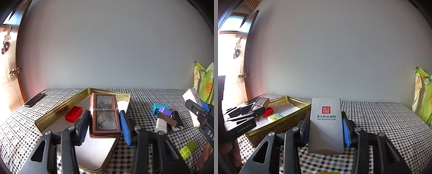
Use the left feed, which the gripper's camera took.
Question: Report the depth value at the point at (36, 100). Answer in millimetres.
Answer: 310

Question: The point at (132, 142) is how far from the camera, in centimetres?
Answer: 6.1

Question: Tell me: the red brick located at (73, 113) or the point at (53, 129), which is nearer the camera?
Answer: point at (53, 129)

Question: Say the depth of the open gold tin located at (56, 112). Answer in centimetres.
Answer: 19.9

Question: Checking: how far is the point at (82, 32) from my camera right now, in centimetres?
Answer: 35.3

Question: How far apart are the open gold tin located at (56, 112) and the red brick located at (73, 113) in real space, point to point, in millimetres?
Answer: 55

